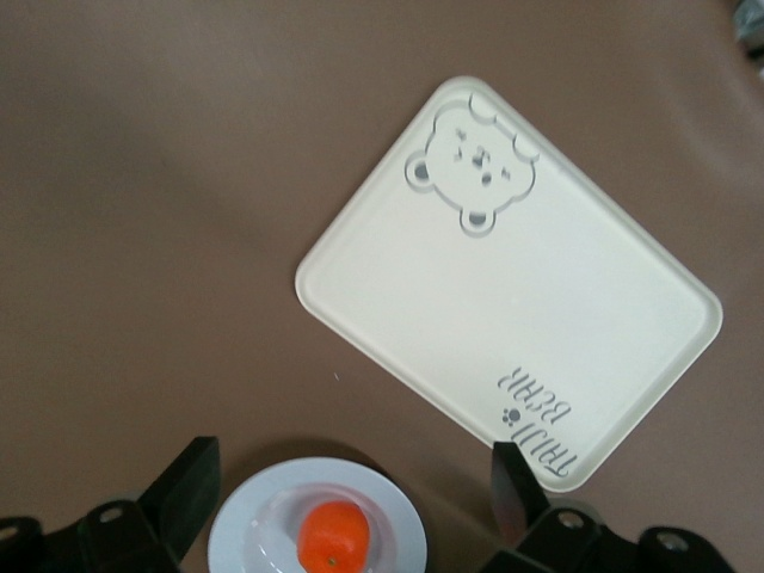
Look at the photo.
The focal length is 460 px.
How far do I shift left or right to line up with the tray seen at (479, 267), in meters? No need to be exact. right by 0.10 m
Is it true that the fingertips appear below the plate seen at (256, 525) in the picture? no
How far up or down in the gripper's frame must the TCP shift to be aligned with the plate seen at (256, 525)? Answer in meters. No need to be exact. down by 0.20 m
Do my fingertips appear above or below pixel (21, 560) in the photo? above
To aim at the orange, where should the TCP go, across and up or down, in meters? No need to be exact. left by 0.04 m and down by 0.20 m
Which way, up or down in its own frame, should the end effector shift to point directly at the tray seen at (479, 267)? up
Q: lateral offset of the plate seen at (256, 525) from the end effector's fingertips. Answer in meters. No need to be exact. left by 0.12 m
